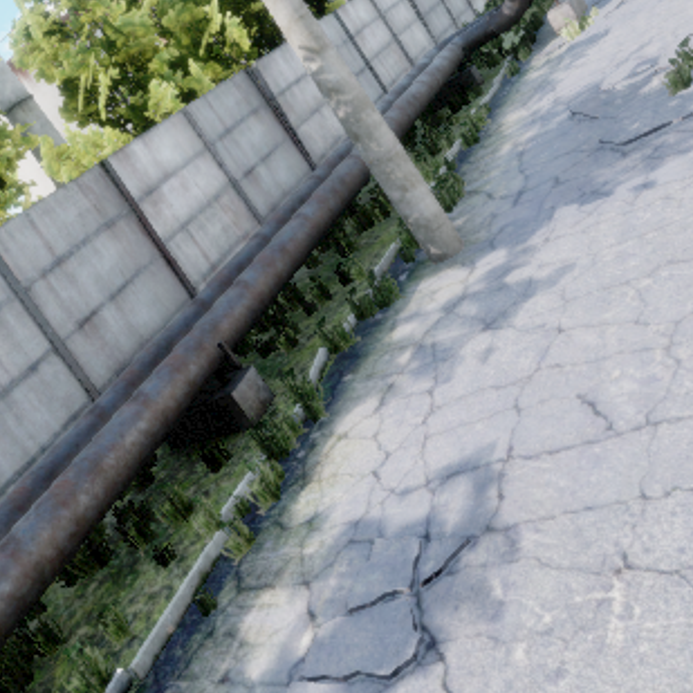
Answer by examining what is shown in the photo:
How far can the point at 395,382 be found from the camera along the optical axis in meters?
7.63

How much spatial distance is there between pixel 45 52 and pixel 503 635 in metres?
15.8

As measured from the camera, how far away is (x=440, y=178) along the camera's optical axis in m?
12.3

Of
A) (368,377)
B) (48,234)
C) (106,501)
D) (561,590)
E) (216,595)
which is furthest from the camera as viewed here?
(48,234)

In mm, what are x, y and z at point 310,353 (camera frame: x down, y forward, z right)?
(47, 9613, -532)

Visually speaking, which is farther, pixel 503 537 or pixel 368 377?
pixel 368 377

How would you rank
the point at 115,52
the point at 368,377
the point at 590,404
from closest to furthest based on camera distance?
the point at 590,404
the point at 368,377
the point at 115,52

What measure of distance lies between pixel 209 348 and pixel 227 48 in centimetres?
1507

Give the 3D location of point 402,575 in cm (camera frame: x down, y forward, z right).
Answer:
(148, 522, 31)

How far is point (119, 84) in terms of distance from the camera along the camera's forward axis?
1579 cm

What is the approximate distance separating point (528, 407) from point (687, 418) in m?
1.22

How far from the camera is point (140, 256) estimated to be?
1168 centimetres

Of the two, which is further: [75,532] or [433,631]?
[75,532]

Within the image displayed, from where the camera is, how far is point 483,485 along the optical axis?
561 cm

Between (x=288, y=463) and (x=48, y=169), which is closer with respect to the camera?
(x=288, y=463)

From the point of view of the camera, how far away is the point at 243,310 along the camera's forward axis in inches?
354

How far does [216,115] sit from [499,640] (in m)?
12.5

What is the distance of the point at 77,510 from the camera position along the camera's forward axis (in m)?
6.48

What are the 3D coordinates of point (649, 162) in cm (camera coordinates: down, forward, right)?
(-214, 867, 333)

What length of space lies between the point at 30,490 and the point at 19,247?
4154 millimetres

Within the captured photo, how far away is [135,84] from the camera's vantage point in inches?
625

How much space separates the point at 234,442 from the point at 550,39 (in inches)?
571

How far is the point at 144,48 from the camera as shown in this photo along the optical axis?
610 inches
